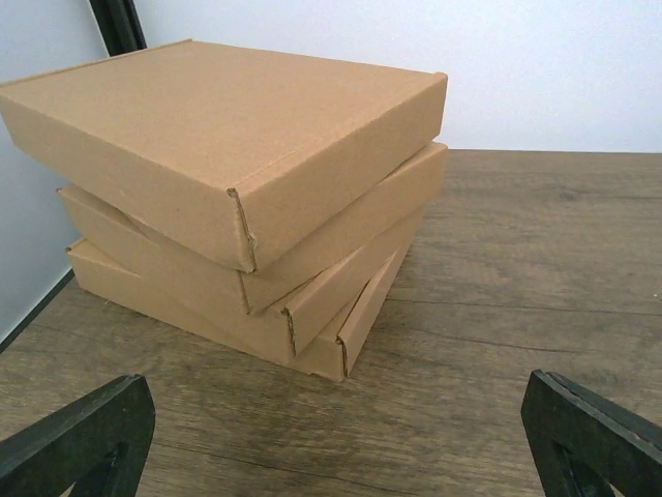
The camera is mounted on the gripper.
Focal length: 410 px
est. distance the point at column 331, row 414 to the point at column 192, row 229 (mm)	117
range to the point at column 177, row 214 (mm)	145
the point at column 329, row 151 depth (from camera) (mm)	145
farthest of the point at column 458, row 415 and the point at column 192, row 229	point at column 458, row 415
the point at column 469, row 189–the point at column 458, row 415 distance (mm)	225
the point at column 469, row 189 depth (from camera) (mm)	365
the point at column 267, row 443 camera distance (mm)	190
